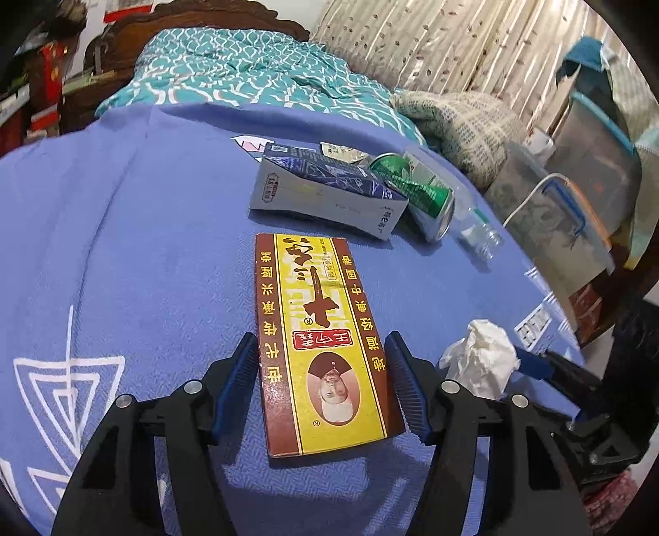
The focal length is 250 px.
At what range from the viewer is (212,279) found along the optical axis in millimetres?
144

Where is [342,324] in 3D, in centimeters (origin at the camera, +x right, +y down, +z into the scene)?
(0.9, 2.2, 11.9)

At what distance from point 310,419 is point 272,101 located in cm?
66.8

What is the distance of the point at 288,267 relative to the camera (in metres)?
0.14

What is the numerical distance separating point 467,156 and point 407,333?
649 millimetres

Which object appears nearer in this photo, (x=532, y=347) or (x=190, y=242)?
(x=190, y=242)

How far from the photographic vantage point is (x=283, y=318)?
0.375 feet

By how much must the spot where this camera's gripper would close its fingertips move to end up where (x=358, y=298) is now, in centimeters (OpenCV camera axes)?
(1.9, -2.4, 0.1)

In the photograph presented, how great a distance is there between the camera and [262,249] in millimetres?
139

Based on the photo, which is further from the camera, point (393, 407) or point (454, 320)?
point (454, 320)

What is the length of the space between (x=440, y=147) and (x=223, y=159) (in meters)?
0.73

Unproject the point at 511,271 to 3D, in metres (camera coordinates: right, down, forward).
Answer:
(0.298, -0.010, 0.319)

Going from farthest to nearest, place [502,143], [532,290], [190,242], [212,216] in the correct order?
[502,143]
[532,290]
[212,216]
[190,242]

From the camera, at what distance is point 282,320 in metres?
0.11

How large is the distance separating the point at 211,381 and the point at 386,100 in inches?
40.95

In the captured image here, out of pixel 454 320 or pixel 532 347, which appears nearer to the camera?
pixel 454 320

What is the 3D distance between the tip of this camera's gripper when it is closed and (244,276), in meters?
0.07

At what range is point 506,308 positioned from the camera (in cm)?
24.6

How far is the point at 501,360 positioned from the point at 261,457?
12.9 cm

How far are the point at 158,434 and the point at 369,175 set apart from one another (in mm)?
212

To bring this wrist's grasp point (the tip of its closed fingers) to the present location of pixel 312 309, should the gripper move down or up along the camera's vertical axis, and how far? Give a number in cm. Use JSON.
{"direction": "up", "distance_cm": 2.0}

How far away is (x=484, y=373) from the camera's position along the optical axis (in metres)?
0.10

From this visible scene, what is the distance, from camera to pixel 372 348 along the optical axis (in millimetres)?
115

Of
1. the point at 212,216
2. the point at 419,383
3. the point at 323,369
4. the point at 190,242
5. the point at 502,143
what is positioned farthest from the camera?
the point at 502,143

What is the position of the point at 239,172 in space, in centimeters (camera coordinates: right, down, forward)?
(-8.3, -10.5, 22.7)

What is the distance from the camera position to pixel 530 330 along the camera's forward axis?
24.0 centimetres

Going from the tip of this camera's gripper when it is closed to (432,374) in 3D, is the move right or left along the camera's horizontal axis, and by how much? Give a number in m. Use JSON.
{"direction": "right", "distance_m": 0.041}
